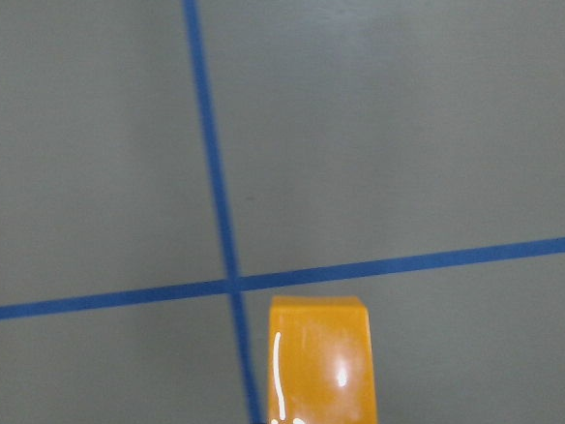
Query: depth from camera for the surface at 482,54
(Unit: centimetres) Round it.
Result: 28 centimetres from the camera.
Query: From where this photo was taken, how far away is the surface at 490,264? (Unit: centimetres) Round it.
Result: Depth: 29 centimetres.
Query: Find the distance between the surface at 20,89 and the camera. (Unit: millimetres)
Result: Roughly 308 millimetres.
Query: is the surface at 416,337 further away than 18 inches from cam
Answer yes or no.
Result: no
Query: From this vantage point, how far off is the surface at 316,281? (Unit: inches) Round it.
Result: Looks like 12 inches.
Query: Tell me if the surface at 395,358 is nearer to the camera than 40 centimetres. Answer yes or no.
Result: yes
